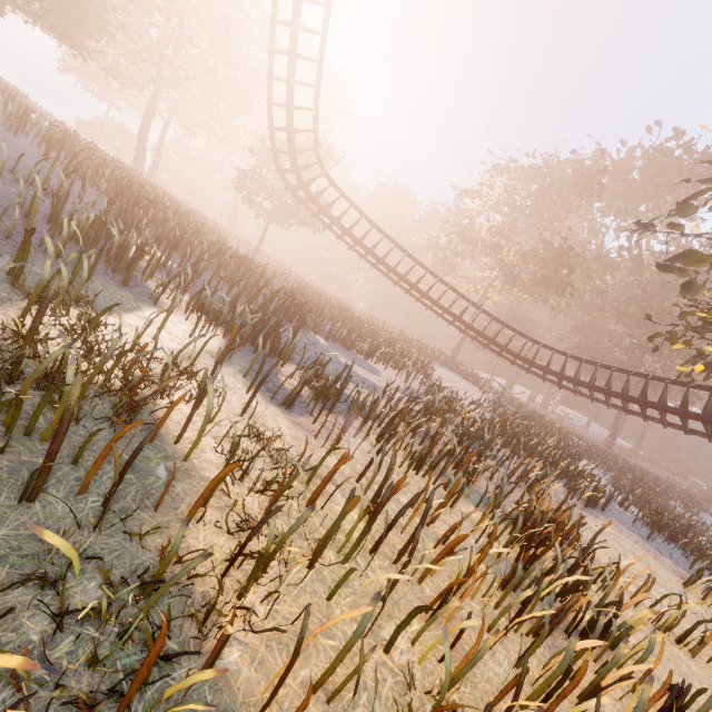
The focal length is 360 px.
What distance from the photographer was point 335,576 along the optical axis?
4164 mm

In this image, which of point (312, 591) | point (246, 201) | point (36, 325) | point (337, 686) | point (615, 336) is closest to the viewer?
point (337, 686)

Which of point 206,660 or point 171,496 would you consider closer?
point 206,660

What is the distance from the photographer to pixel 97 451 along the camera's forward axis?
3.82 meters

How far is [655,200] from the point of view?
4672cm

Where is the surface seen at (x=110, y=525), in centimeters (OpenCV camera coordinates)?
(-218, 151, 317)

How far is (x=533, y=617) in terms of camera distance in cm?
427

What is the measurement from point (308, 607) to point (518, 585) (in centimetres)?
492

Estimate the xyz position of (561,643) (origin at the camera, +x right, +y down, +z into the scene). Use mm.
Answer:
(3113, 4361, 5398)

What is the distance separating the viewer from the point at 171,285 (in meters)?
9.63

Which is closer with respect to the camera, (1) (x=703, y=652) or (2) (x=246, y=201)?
(1) (x=703, y=652)

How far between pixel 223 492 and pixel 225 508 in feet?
0.83

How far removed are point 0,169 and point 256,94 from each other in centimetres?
2965

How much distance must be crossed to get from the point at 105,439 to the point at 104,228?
6.35m

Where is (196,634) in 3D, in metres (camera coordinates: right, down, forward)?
(-1.28, 2.24, 2.86)

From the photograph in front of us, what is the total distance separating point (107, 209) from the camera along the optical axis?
10008 mm

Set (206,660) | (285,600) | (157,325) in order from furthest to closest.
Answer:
(157,325) → (285,600) → (206,660)

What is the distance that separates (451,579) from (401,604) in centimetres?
136

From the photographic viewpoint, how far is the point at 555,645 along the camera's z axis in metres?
5.28

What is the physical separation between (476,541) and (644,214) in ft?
191

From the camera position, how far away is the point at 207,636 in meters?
2.87

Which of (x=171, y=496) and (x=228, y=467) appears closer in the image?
(x=228, y=467)

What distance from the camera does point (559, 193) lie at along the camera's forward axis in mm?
34688
